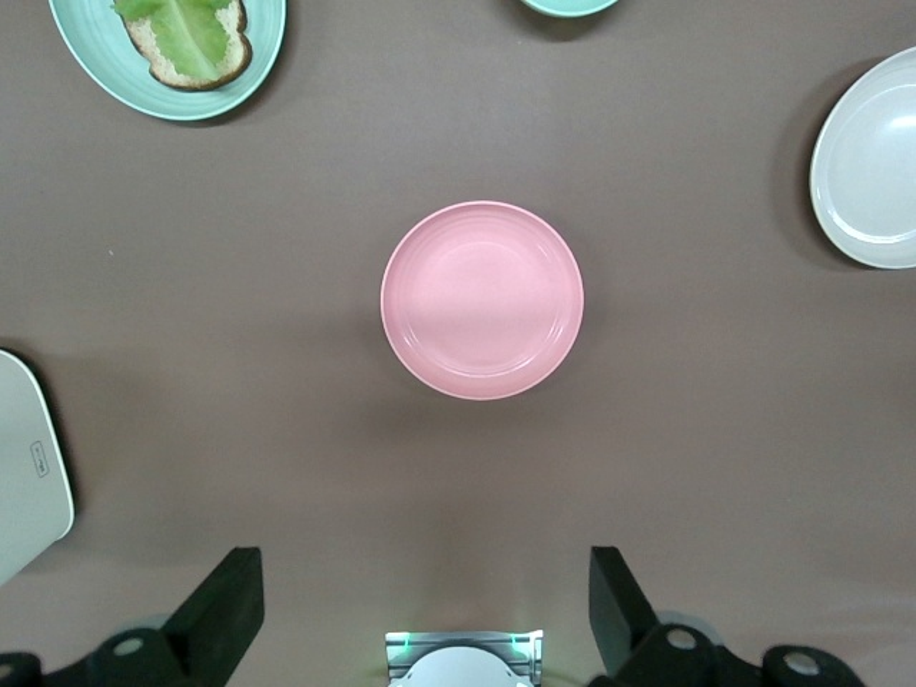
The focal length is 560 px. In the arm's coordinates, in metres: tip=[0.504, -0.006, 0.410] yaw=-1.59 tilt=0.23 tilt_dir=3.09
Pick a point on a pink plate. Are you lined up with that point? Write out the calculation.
Pink plate: pixel (481, 285)
Going straight down, the gripper lands at: (454, 284)
Error right in the image ≈ 0.028 m
Error up in the image ≈ -0.001 m
Image right, in the arm's axes = (cos(yaw), sin(yaw)) = (cos(-1.59), sin(-1.59)) = (-0.019, -1.000)
Image up, in the arm's axes = (-sin(yaw), cos(yaw)) = (1.000, -0.019)
Move = error right * image right + error up * image up = 0.028 * (-0.019, -1.000) + (-0.001) * (1.000, -0.019) = (-0.002, -0.028) m
New position = tip + move = (0.504, -0.006) + (-0.002, -0.028) = (0.502, -0.034) m
Length of the move = sqrt((-0.002)^2 + (-0.028)^2) = 0.028 m
Lined up (within 0.02 m)? 0.028 >= 0.02, so no
